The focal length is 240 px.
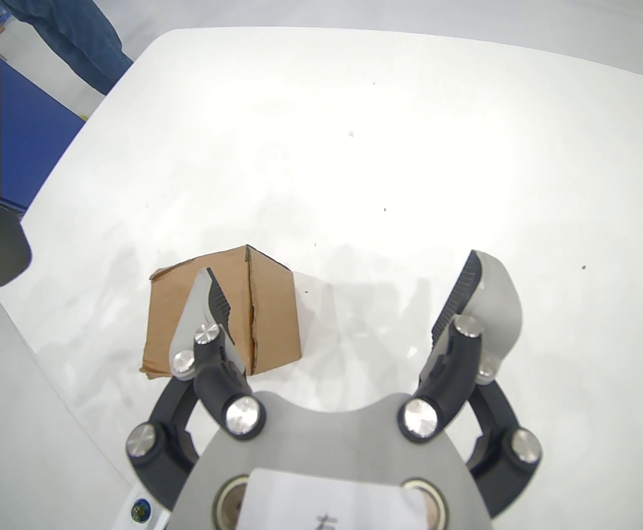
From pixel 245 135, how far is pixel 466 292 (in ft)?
1.072

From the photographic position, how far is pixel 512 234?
0.209m

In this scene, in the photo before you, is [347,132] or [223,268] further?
[347,132]

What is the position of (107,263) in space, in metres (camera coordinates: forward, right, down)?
(0.294, -0.282, 0.010)

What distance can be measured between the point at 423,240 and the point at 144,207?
0.348m

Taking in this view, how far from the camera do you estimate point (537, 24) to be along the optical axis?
1.116 m

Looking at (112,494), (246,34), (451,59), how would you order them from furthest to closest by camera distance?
(246,34) → (451,59) → (112,494)

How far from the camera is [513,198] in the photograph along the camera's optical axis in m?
0.218

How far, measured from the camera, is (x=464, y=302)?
8.2cm

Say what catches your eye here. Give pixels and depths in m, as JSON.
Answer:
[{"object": "carton", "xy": [272, 306], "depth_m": 0.177}]

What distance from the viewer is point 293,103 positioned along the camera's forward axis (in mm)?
315

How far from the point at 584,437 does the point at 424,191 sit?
0.225 m

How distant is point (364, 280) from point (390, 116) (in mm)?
193

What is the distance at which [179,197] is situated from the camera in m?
0.304

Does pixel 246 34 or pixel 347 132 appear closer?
pixel 347 132

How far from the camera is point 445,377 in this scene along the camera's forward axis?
67 mm

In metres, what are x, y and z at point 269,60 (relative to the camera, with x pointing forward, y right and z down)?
(0.355, -0.089, -0.294)

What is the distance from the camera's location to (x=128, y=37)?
6.743 feet
